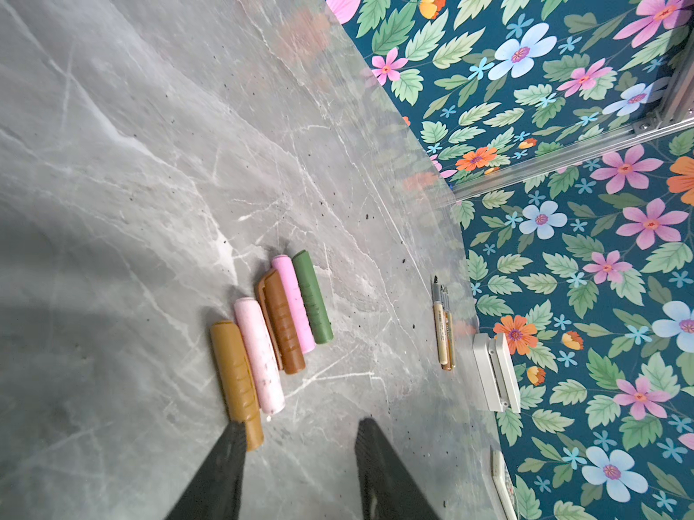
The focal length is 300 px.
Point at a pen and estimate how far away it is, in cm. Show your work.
Pixel: (437, 294)
Endpoints: (434, 276), (444, 364)
Size in pixels = sqrt((444 - 434)^2 + (364 - 276)^2) = 89 px
Actual size: about 12.3 cm
Distance = focal length * actual size / size in pixels = 300 * 12.3 / 89 = 41.5 cm
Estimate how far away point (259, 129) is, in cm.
20.5
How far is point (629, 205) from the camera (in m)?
0.62
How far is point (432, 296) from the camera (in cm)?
45.3
